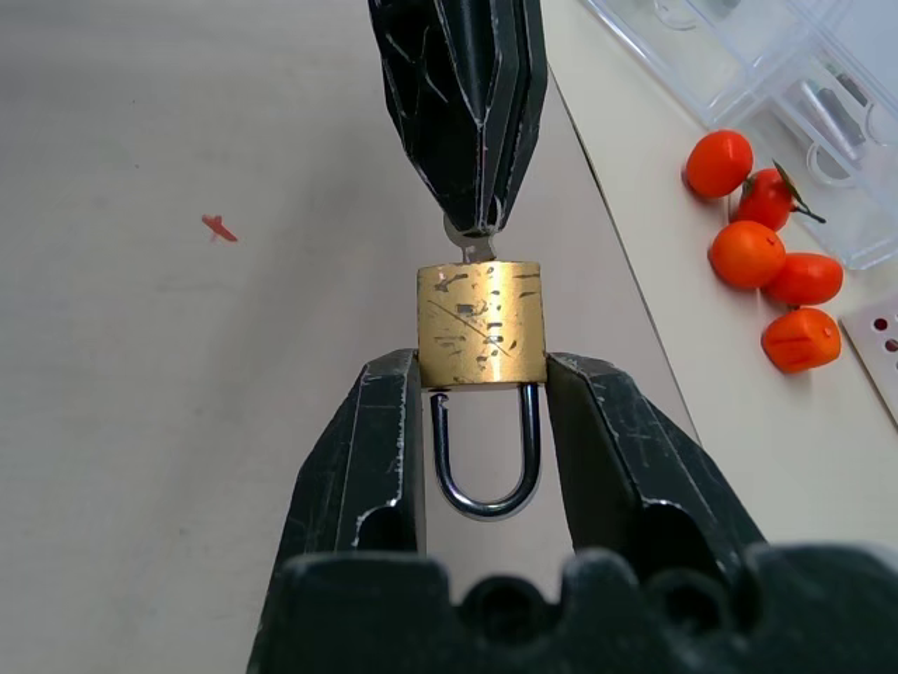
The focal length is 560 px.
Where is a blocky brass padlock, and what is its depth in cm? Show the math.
Position in the image: (481, 333)
Edge pixels: (418, 327), (541, 320)
Apparent size = √((541 − 418)² + (327 − 320)²) = 123 px
True size ≈ 2.4 cm
Depth = focal length × true size / apparent size = 560 × 2.4 / 123 = 10.9 cm
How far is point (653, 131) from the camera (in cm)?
37.8
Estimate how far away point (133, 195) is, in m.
0.211
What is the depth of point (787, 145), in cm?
38.3
